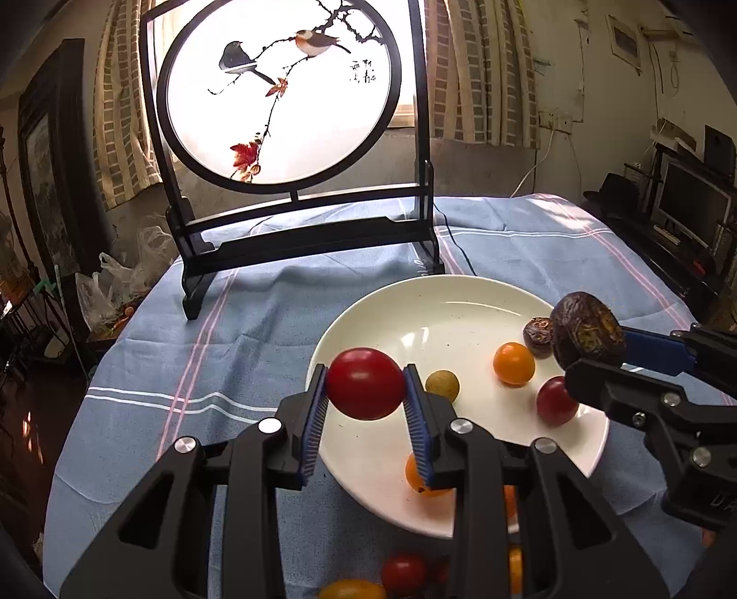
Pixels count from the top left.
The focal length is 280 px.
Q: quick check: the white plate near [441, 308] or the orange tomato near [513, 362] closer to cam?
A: Looks like the orange tomato.
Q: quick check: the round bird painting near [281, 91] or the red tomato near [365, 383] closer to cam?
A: Looks like the red tomato.
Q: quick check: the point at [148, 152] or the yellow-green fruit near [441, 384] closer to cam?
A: Looks like the yellow-green fruit near [441, 384].
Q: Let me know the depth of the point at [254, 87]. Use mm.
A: 241 millimetres.
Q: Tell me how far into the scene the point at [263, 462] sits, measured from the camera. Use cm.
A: It's about 6.2 centimetres away.
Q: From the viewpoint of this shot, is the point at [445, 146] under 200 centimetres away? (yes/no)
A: yes
